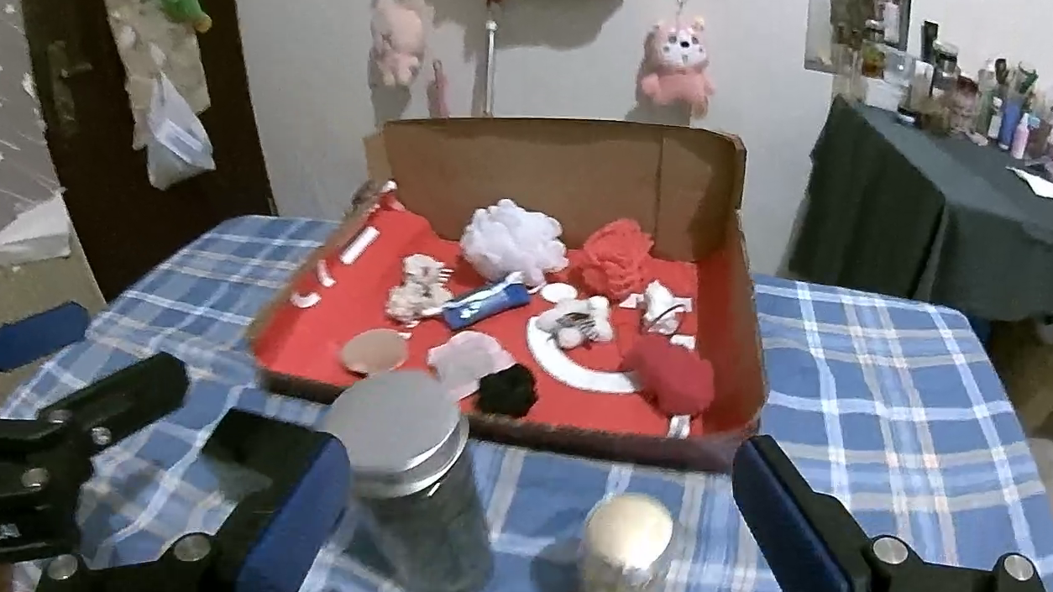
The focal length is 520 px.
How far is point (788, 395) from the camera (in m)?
0.354
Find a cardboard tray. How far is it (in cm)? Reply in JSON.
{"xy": [674, 180], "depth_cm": 46.2}
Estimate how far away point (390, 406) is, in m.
0.199
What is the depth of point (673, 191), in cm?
46.8
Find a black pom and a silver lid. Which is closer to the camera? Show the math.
Black pom: at (506, 392), depth ≈ 33.7 cm
Silver lid: at (399, 426), depth ≈ 19.0 cm
Compare the depths: 19.0 < 33.7
Closer to the camera: silver lid
